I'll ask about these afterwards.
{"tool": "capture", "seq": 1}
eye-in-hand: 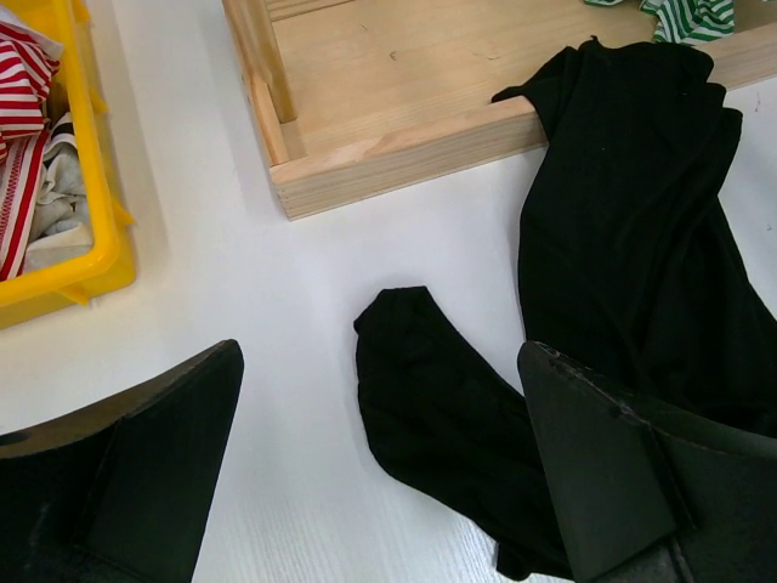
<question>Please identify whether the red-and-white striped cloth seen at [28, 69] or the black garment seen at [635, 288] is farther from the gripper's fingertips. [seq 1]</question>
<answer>The red-and-white striped cloth.</answer>
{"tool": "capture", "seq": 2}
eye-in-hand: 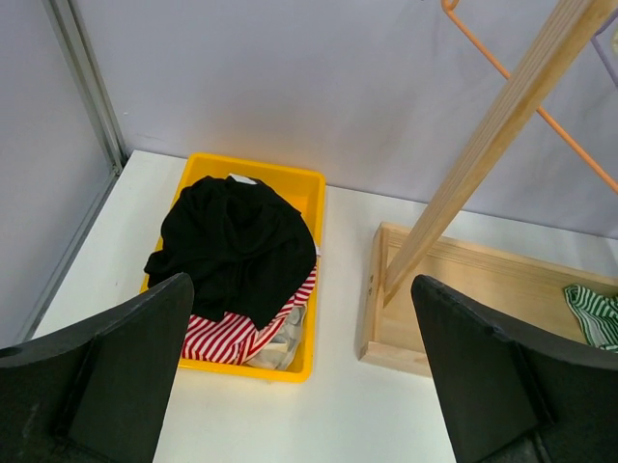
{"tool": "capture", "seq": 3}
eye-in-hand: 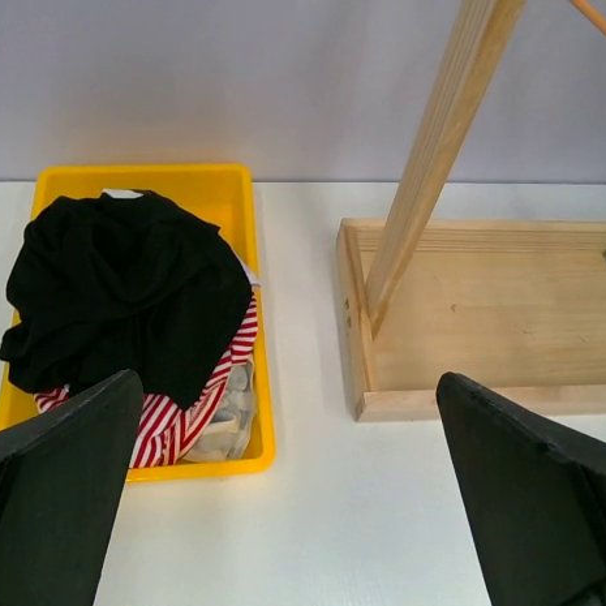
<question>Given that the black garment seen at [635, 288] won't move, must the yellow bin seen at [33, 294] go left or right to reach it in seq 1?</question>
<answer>Right.</answer>
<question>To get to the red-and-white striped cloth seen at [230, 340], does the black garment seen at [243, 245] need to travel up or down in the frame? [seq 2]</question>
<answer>Down.</answer>
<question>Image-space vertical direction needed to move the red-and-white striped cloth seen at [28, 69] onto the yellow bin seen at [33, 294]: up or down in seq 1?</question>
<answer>Down.</answer>
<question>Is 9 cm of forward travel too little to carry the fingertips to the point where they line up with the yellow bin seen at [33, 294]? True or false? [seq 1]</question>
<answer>True.</answer>
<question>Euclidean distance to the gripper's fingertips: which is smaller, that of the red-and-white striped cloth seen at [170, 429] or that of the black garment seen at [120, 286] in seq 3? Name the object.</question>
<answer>The black garment.</answer>
